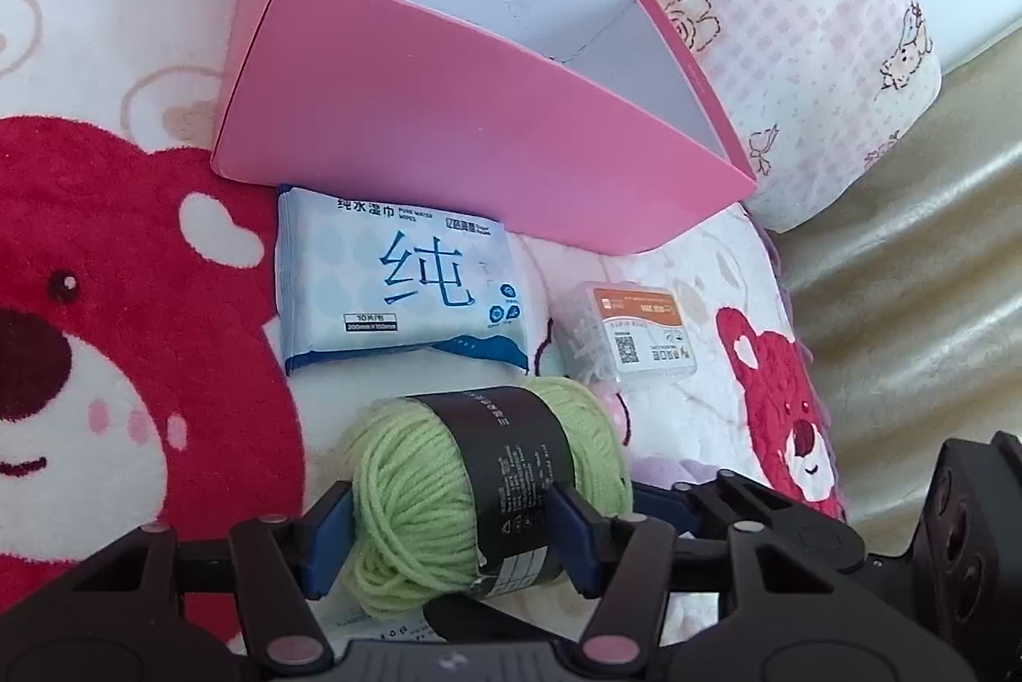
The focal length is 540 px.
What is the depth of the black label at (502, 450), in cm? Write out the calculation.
Physical size ≈ 5.5 cm
Edges: (479, 389), (540, 548)
Apparent size = sqrt((540 - 479)^2 + (548 - 389)^2) = 170 px
Distance from the camera = focal length * physical size / apparent size = 540 * 5.5 / 170 = 17.5 cm
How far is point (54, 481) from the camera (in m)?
0.143
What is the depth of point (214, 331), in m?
0.196
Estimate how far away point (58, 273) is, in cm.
16.3
